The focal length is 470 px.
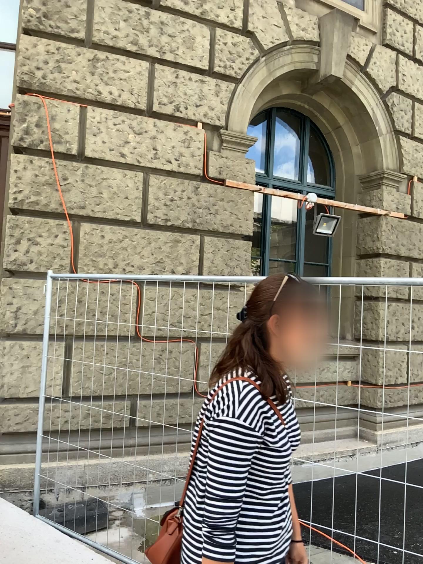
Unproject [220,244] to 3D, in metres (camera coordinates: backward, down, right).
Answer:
(-4.55, -0.35, 0.08)

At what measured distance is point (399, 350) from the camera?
2127 millimetres

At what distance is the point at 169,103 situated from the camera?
434 cm

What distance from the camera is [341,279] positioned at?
2.22 meters

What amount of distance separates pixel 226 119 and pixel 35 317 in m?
2.57

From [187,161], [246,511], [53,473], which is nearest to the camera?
[246,511]

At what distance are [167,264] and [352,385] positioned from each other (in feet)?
7.90

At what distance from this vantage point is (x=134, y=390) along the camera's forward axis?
13.5 ft

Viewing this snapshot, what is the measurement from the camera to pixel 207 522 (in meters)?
1.15

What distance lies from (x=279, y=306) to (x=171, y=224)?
312 cm

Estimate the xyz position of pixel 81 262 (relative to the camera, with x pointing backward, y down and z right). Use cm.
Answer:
(-400, -15, -111)

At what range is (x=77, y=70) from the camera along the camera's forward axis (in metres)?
4.04

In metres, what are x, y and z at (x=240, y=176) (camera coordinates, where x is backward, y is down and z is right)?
(-4.62, -1.02, 0.27)

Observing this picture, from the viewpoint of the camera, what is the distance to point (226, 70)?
182 inches

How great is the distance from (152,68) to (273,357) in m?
3.74

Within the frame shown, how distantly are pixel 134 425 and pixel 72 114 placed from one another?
107 inches

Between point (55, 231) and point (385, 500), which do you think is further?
point (55, 231)

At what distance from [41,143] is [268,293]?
3.24 m

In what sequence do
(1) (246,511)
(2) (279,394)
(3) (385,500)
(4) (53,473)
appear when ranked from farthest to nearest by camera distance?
1. (4) (53,473)
2. (3) (385,500)
3. (2) (279,394)
4. (1) (246,511)

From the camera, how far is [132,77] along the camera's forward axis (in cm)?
422

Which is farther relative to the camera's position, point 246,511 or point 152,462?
point 152,462

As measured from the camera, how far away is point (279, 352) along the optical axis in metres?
1.32

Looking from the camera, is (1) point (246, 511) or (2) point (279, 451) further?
(2) point (279, 451)
